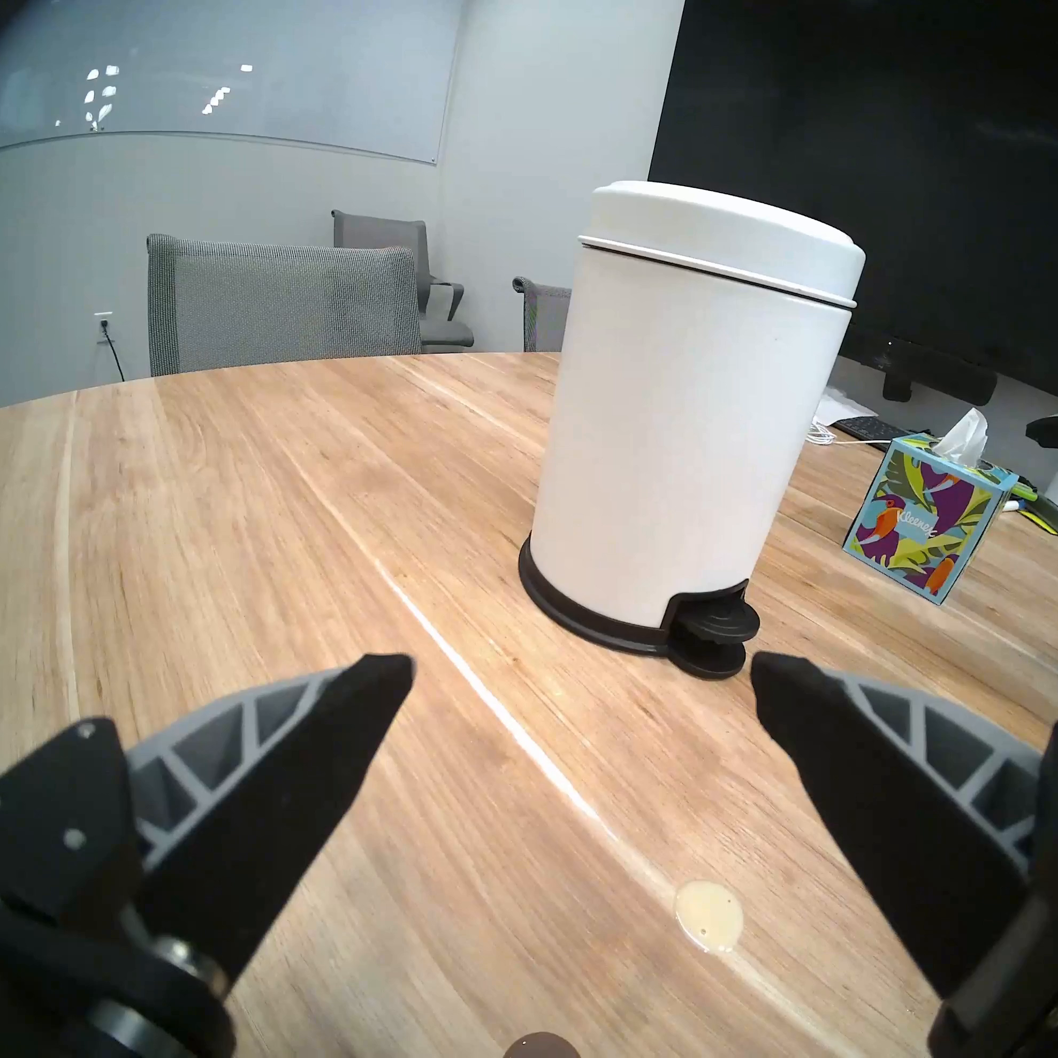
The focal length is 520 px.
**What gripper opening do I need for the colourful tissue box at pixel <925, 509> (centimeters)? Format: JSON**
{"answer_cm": 11}

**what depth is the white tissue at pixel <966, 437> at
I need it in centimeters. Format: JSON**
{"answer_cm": 45}

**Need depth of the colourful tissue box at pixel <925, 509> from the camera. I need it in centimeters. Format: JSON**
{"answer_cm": 47}

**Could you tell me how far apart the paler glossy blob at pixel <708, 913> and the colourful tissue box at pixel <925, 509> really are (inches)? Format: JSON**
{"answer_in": 17}

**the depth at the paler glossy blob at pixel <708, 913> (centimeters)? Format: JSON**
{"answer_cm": 21}

